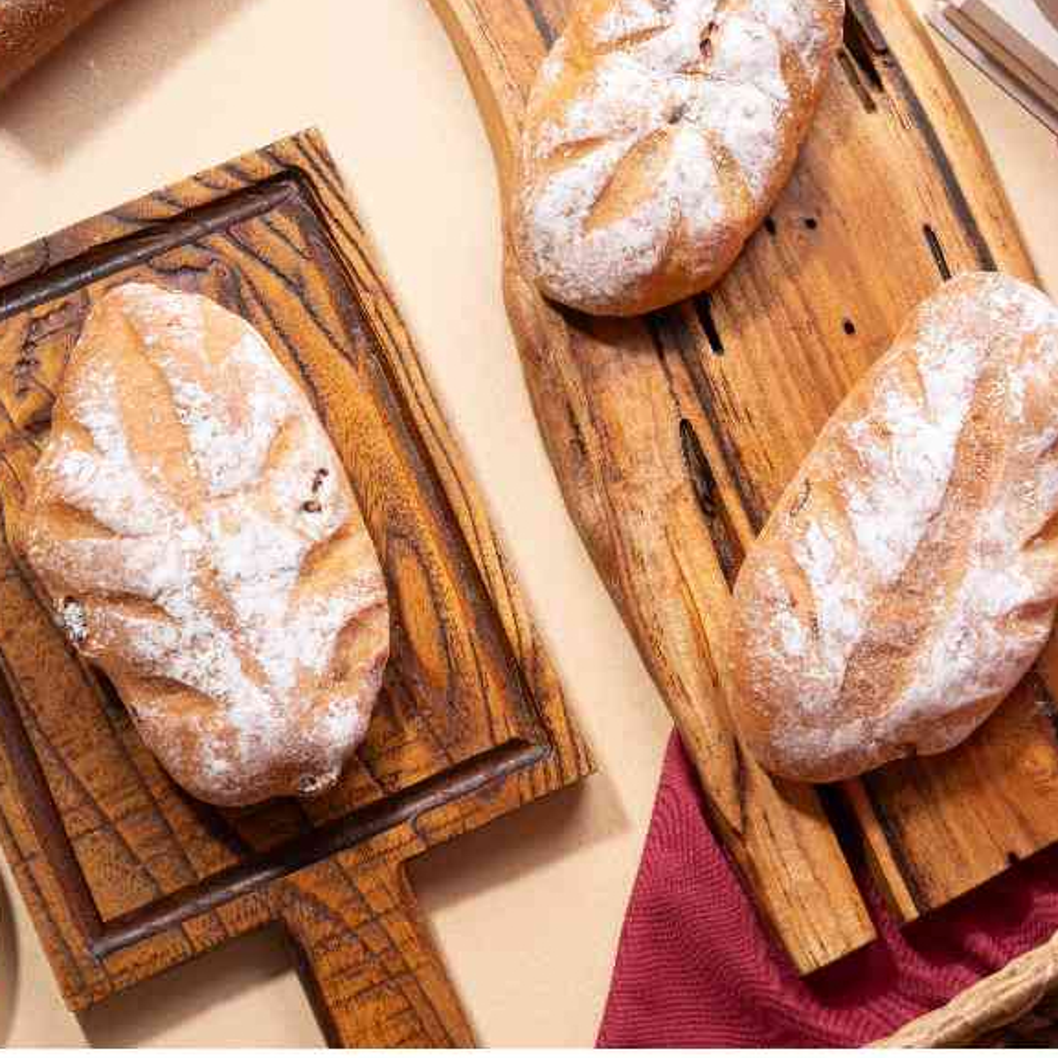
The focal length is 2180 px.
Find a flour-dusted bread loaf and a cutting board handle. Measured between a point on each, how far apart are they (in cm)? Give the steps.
Flour-dusted bread loaf: at (206, 548), depth ≈ 74.1 cm
Cutting board handle: at (370, 952), depth ≈ 78.8 cm
Gap in the image plane ≈ 15.6 cm
Depth gap = 78.8 − 74.1 = 4.7 cm
Distance = √(gap in the image plane² + depth gap²) = √(15.6² + 4.7²) = 16.3 cm
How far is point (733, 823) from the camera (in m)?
0.796
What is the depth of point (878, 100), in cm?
82.4
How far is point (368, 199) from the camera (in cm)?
83.2
